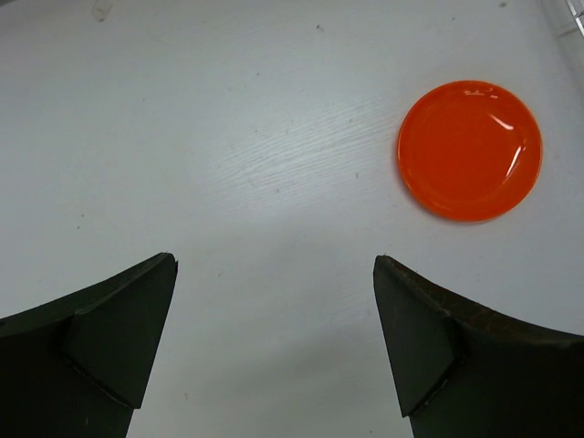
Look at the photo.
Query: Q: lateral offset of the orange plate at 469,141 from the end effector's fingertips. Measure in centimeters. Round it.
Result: Around 20 cm to the right.
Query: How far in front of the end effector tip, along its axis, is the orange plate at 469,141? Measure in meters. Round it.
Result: Close to 0.23 m.
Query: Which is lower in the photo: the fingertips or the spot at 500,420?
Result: In the photo, the spot at 500,420 appears lower than the fingertips.
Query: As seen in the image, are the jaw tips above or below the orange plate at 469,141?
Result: The jaw tips appear below the orange plate at 469,141 in the image.
